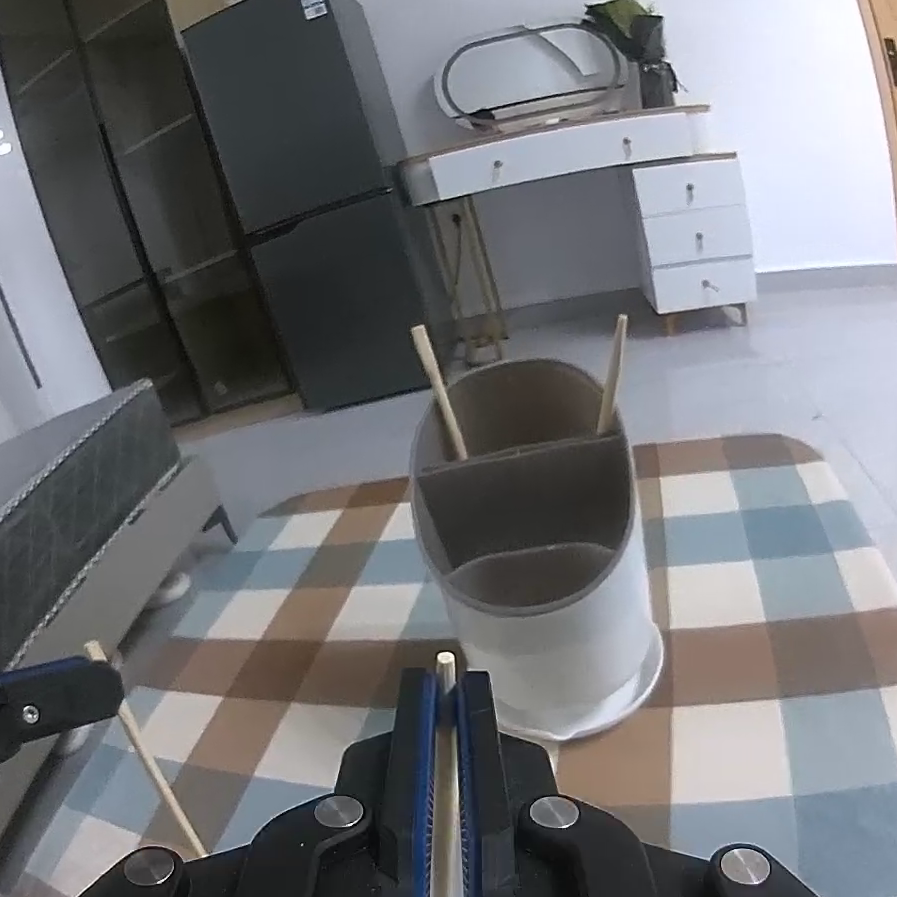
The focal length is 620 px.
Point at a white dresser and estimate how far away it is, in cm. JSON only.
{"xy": [693, 201], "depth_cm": 152.7}
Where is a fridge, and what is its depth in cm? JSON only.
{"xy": [305, 129], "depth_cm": 147.3}
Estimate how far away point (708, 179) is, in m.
1.477
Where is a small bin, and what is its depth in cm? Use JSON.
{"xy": [577, 666], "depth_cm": 28.9}
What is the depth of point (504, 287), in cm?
222.0
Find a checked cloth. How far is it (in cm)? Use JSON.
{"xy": [799, 730], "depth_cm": 28.0}
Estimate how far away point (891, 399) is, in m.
1.172
